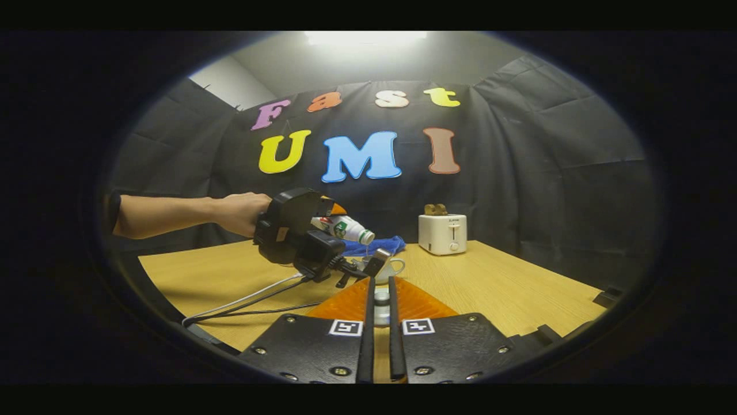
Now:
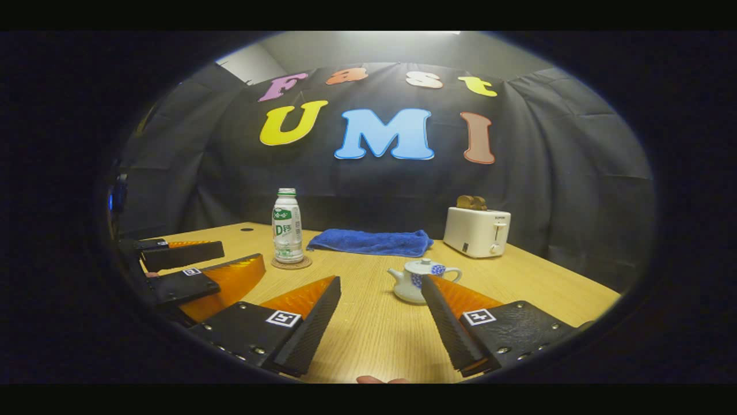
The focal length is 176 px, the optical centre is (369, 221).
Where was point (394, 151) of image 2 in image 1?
[368, 172]
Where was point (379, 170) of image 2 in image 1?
[358, 189]
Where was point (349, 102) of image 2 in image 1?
[329, 130]
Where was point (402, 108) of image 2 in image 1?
[372, 131]
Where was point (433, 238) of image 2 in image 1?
[407, 242]
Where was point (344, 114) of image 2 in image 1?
[325, 142]
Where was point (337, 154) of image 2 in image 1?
[324, 179]
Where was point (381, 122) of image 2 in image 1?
[356, 147]
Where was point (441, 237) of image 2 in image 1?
[416, 240]
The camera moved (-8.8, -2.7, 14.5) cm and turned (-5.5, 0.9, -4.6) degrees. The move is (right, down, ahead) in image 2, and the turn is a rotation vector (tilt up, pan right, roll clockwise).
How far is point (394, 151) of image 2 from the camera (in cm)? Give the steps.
Match in image 1: (368, 172)
Lens distortion: too large to triangulate
Depth by eye ≈ 60.8 cm
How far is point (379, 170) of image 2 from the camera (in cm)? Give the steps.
Match in image 1: (358, 189)
Lens distortion: too large to triangulate
Depth by eye ≈ 62.7 cm
